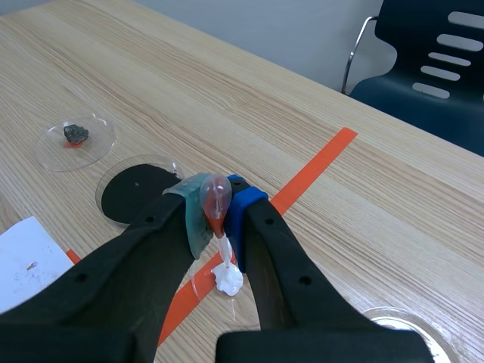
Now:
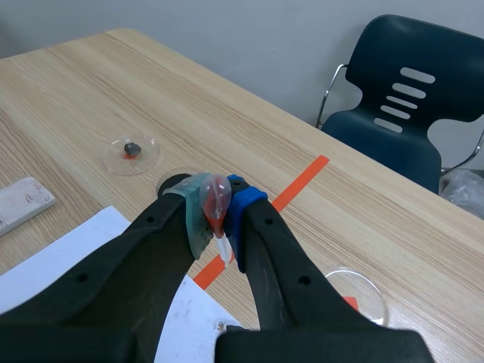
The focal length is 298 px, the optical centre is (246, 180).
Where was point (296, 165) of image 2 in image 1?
[308, 144]
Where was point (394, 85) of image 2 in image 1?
[439, 38]
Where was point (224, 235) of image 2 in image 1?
on the gripper
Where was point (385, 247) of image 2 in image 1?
[453, 268]
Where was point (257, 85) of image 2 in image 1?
[268, 54]
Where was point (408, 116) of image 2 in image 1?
[458, 77]
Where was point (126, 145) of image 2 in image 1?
[64, 129]
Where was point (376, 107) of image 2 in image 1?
[415, 69]
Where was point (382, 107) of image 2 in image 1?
[423, 68]
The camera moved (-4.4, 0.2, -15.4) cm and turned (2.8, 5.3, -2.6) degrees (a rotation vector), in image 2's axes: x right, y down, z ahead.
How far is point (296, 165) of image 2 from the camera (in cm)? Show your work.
Match in image 1: (308, 144)
Lens distortion: small
With the camera's turn undone = (308, 144) rotated by (-2.8, -5.3, 2.6) degrees = (281, 161)
Parallax in x = 281 - 296 = -15 px
Pixels from centre = 281 - 246 = 35 px
Depth = (focal length * move right - pixels from centre * move ahead) / parallax = (298 * (-4.4) - 35 * (-15.4)) / (-15) = (-1311.2 - (-539)) / (-15) = -772.2 / (-15) = 51.5 cm
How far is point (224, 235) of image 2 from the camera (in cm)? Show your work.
Match in image 1: it moves with the camera, so can't triangulate
Depth by eye ≈ 11.3 cm
